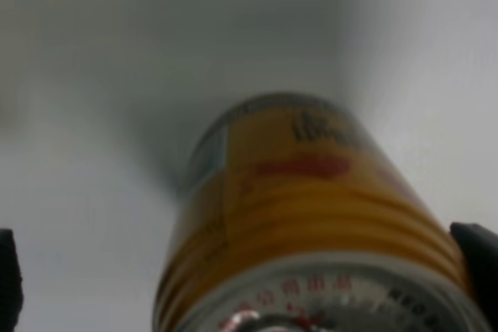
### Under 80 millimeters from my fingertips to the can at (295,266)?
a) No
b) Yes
b)

